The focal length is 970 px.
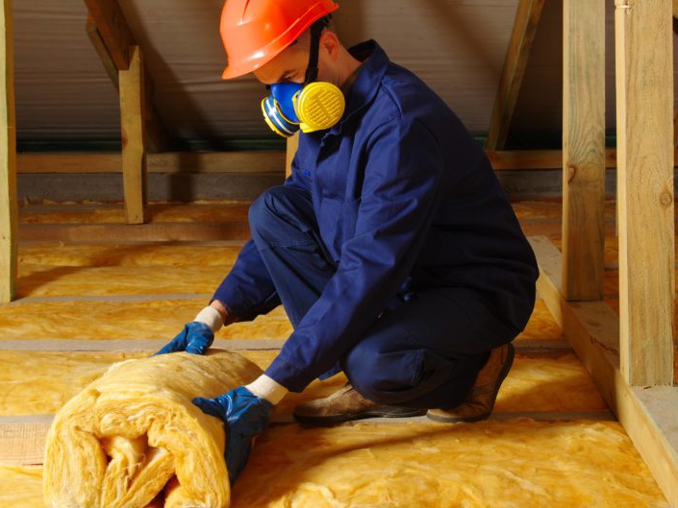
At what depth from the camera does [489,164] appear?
230 centimetres

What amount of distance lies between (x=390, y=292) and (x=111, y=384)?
0.59m

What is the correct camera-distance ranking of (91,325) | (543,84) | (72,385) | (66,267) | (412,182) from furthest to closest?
(543,84) → (66,267) → (91,325) → (72,385) → (412,182)

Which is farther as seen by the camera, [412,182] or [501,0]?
[501,0]

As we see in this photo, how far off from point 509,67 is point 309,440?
3.19 m

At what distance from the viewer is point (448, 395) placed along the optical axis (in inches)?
88.9

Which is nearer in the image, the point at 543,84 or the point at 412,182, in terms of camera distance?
the point at 412,182

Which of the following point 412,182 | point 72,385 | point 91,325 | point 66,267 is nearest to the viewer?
point 412,182

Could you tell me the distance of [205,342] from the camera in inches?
91.4

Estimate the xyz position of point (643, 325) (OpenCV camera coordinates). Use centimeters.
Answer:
(67, 16, 213)

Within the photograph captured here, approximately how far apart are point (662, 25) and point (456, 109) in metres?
3.74

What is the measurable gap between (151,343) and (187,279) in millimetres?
964

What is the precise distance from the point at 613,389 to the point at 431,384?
478 mm

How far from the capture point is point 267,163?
5.86 meters

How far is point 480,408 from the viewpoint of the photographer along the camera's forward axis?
2.31m

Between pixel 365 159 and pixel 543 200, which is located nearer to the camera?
pixel 365 159

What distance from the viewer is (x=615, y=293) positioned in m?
3.44

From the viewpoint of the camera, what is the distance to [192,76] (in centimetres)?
533

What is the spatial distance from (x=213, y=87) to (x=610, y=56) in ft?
7.13

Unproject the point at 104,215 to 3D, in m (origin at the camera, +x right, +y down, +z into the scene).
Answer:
(-1.32, -0.22, 5.46)

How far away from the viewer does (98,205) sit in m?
5.83

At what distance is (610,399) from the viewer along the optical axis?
7.80ft

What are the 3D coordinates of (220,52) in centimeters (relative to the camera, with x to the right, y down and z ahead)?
(-62, -105, 503)
